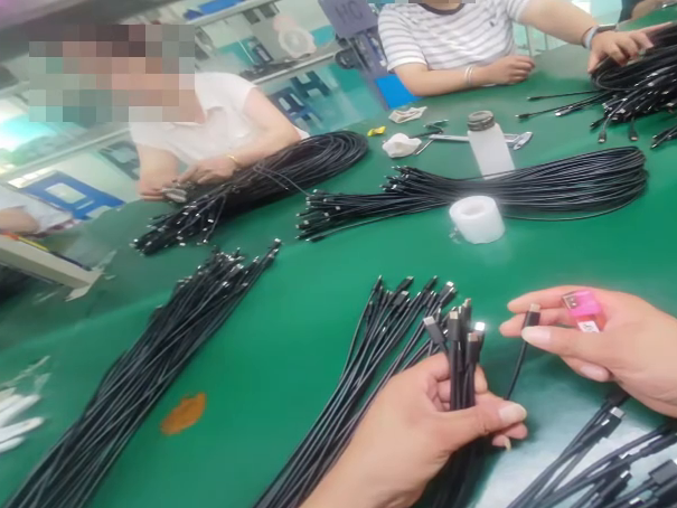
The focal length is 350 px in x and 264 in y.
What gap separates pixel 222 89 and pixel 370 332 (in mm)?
1062

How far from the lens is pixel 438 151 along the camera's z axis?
0.735m

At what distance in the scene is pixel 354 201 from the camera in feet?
2.114

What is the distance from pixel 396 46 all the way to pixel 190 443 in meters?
1.214

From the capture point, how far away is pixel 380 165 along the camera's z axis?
83.2 cm

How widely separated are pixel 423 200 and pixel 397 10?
846 mm

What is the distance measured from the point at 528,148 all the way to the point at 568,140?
0.255 feet

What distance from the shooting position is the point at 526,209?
418mm

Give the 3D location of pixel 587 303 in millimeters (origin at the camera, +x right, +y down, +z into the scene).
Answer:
(169, 47, 210)

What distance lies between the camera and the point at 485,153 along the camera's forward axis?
0.498 meters

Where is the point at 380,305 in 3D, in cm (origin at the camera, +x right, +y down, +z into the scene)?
(5.1, 8.2, 43.3)

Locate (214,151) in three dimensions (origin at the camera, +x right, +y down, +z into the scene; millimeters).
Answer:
(-342, -406, 1209)

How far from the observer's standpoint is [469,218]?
1.365 ft

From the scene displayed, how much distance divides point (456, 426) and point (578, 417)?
0.377 feet

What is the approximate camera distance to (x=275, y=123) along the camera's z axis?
3.640ft

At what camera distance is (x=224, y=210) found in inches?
34.36

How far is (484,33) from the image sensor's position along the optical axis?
89.9cm

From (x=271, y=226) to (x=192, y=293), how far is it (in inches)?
11.12
